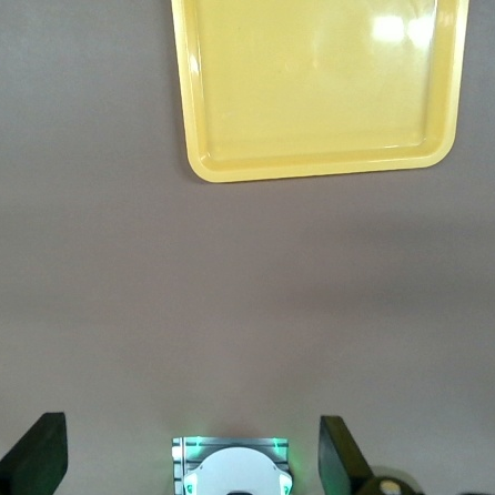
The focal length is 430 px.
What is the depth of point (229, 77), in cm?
53.1
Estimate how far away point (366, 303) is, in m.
0.630
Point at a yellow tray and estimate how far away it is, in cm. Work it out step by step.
Location: (301, 88)
Edges: (181, 91), (458, 91)
Apparent size = 458 − 181 = 277 px
Actual size ≈ 33.3 cm
Distance from the camera = focal length × actual size / apparent size = 430 × 33.3 / 277 = 51.7 cm
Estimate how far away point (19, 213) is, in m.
0.590
